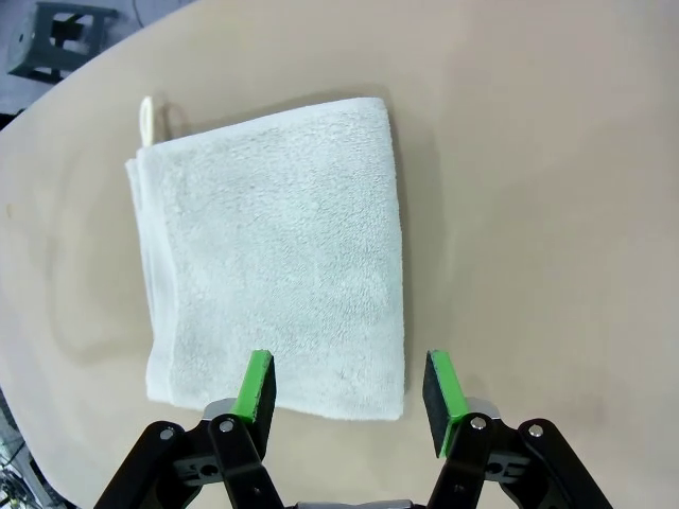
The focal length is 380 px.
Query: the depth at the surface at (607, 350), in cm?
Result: Approximately 18.6 centimeters.
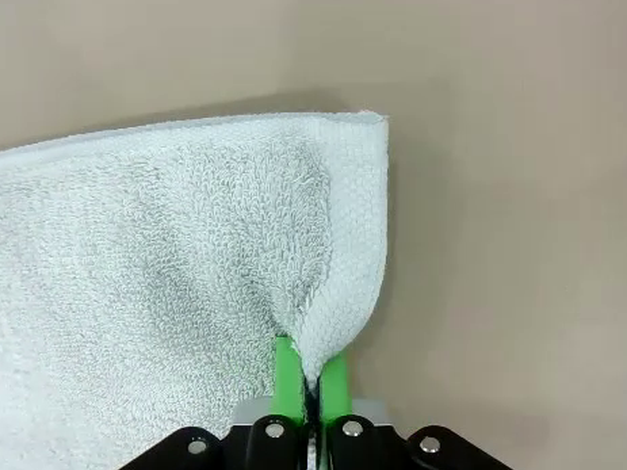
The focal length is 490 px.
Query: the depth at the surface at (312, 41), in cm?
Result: Approximately 13.8 centimeters.
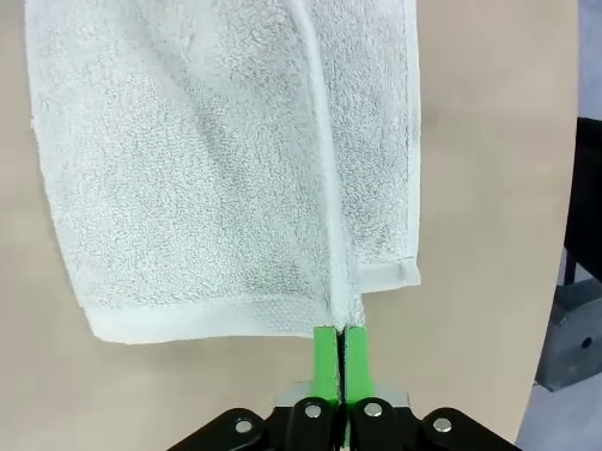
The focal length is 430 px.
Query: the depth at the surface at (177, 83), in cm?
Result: Approximately 18.5 centimeters.
